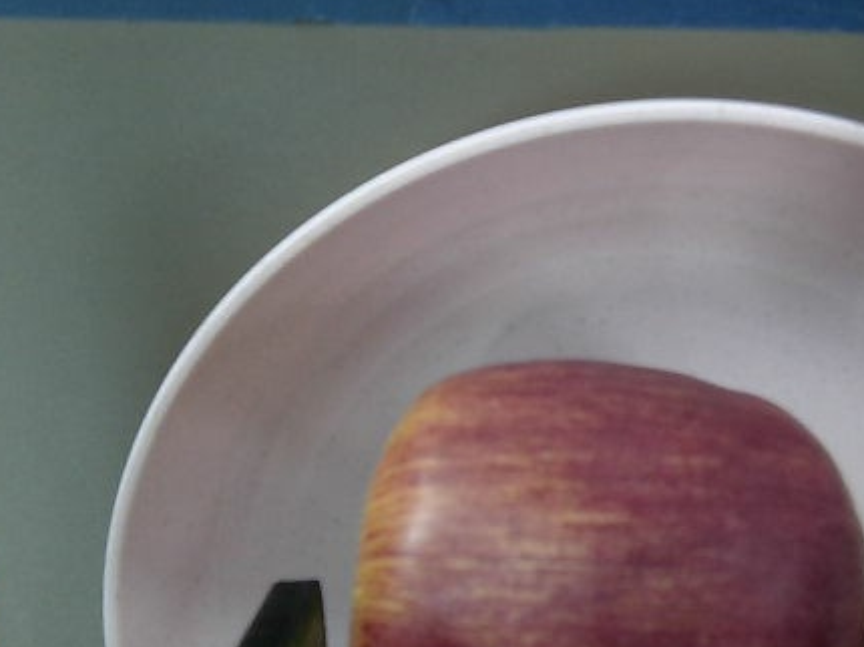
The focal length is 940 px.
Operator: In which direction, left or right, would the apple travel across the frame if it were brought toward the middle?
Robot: Left.
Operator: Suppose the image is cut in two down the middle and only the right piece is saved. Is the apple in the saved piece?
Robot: Yes.
